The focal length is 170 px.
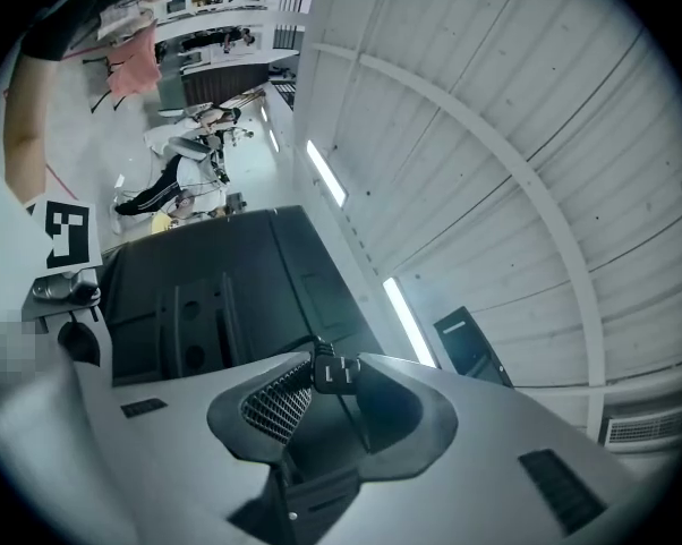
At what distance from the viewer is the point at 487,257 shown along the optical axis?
107.0cm

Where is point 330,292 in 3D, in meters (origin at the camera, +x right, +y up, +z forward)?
(-0.024, -0.045, 0.379)

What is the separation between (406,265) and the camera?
1921mm

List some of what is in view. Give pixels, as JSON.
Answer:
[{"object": "cable", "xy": [337, 377]}]

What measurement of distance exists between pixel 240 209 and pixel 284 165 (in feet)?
6.482

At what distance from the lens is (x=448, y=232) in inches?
52.22

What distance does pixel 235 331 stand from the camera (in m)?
0.198

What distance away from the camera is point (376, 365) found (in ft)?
0.265

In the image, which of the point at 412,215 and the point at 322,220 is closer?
the point at 412,215

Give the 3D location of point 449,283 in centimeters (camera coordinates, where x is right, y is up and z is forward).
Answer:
(100.9, -11.1, 146.2)

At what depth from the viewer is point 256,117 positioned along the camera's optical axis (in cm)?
487.5

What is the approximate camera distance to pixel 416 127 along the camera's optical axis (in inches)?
45.75

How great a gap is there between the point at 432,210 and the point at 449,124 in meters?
0.726

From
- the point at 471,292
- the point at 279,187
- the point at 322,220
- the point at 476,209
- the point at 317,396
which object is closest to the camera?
the point at 317,396

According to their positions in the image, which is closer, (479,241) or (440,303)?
(479,241)

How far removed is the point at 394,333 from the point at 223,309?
8.139ft

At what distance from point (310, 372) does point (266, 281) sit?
286 millimetres

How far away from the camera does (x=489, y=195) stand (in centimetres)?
91.1
